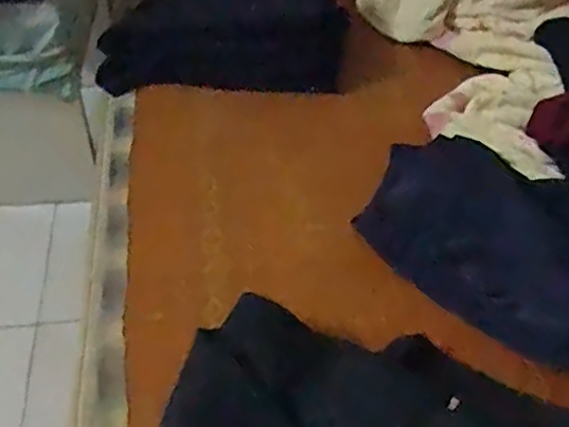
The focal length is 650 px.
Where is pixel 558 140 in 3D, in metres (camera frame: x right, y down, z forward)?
(0.381, -0.102, 0.905)

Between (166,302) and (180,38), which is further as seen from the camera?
(180,38)

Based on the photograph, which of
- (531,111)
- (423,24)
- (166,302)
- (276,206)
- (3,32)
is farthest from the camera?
(423,24)

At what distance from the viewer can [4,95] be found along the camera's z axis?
1.13 m

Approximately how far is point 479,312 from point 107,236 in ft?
1.54

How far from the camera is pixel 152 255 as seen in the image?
2.623ft

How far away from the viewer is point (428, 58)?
3.807 ft

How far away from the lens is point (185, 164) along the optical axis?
87.1 cm

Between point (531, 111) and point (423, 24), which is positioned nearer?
point (531, 111)

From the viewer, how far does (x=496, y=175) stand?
34.85 inches

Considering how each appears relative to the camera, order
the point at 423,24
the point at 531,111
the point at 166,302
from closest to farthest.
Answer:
the point at 166,302 < the point at 531,111 < the point at 423,24

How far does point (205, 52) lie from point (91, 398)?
0.70 meters

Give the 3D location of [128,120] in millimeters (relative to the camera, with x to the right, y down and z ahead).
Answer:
(-245, -146, 1007)

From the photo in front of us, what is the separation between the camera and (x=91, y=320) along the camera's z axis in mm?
726

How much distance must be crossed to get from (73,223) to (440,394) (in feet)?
2.63

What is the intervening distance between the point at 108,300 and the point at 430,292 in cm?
38.3

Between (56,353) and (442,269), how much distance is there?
672 mm

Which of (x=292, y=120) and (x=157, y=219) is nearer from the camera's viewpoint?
(x=157, y=219)

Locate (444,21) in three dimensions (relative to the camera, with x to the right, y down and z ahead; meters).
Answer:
(0.289, -0.347, 1.171)

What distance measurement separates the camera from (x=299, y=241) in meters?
0.82

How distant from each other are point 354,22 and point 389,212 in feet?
1.80

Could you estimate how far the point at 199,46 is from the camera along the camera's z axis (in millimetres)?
1156

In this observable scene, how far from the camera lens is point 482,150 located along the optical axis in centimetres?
91.3
